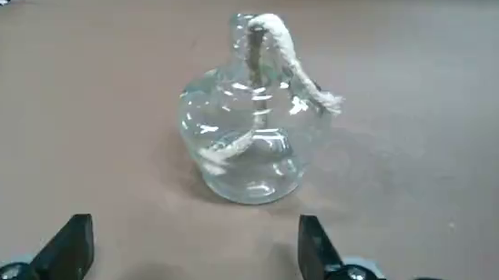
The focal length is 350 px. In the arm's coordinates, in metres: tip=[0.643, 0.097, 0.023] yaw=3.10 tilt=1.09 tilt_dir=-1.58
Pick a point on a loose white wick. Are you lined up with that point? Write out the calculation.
Loose white wick: pixel (284, 55)
Where the gripper would land if it went straight down: (201, 247)
Offset right in the picture ≈ 0.040 m
Offset up in the picture ≈ 0.039 m
Picture right, in the arm's axes = (cos(yaw), sin(yaw)) = (cos(3.10), sin(3.10)) = (-0.999, 0.042)
Picture up, in the arm's axes = (-sin(yaw), cos(yaw)) = (-0.042, -0.999)
Move = offset right × picture right + offset up × picture up = 0.040 × (-0.999, 0.042) + 0.039 × (-0.042, -0.999) = (-0.042, -0.037) m
New position = tip + move = (0.643, 0.097) + (-0.042, -0.037) = (0.601, 0.060) m
Length of the move = √((-0.042)² + (-0.037)²) = 0.056 m
Lined up (within 0.02 m)? 0.056 ≥ 0.02, so no
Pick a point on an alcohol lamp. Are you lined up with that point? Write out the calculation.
Alcohol lamp: pixel (247, 142)
Where the gripper would land if it went straight down: (201, 247)
Offset right in the picture ≈ 0.023 m
Offset up in the picture ≈ 0.028 m
Picture right, in the arm's axes = (cos(yaw), sin(yaw)) = (cos(3.10), sin(3.10)) = (-0.999, 0.042)
Picture up, in the arm's axes = (-sin(yaw), cos(yaw)) = (-0.042, -0.999)
Move = offset right × picture right + offset up × picture up = 0.023 × (-0.999, 0.042) + 0.028 × (-0.042, -0.999) = (-0.024, -0.027) m
New position = tip + move = (0.643, 0.097) + (-0.024, -0.027) = (0.619, 0.070) m
Length of the move = √((-0.024)² + (-0.027)²) = 0.036 m
Lined up (within 0.02 m)? 0.036 ≥ 0.02, so no
